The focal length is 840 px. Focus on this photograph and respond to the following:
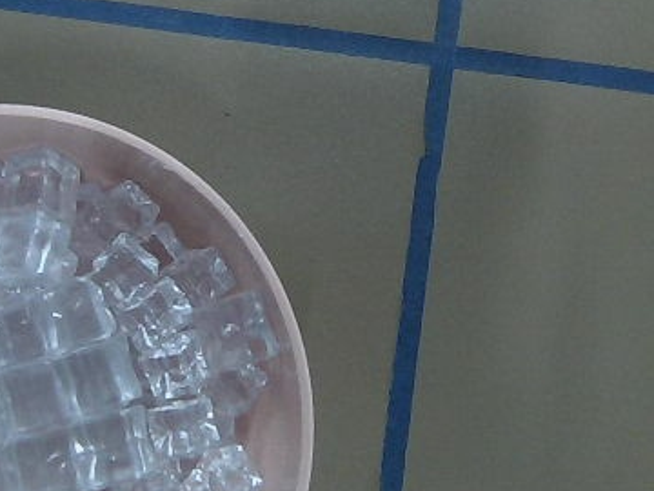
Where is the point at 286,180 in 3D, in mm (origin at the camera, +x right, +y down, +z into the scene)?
(-18, -28, 361)

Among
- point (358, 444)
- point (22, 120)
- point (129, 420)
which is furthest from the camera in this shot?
point (358, 444)

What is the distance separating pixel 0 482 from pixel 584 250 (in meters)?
0.25

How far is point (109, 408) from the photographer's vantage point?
0.980ft

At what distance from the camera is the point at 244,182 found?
1.183ft

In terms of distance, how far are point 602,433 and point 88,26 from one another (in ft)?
0.92

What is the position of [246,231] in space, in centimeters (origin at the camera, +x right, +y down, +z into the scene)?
(-2.6, -0.4, 26.5)

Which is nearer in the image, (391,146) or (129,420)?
(129,420)

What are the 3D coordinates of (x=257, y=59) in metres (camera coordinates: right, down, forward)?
(-0.030, -0.081, 0.361)

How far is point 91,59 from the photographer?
1.172 ft

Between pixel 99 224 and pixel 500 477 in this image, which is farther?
pixel 500 477

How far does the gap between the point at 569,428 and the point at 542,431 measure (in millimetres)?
12

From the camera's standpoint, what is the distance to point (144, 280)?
0.30m

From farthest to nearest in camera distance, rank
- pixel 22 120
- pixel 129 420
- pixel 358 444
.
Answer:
pixel 358 444 → pixel 129 420 → pixel 22 120

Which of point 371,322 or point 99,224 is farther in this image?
point 371,322

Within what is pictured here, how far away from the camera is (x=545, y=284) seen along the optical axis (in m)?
0.37

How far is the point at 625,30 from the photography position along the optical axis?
1.210 feet

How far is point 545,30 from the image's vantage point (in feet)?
1.20

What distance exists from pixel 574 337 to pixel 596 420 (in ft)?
0.12

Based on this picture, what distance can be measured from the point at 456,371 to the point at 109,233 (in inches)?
6.21

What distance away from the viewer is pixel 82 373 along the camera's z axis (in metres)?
0.30

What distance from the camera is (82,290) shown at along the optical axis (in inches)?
11.70

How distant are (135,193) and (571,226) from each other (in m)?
0.19
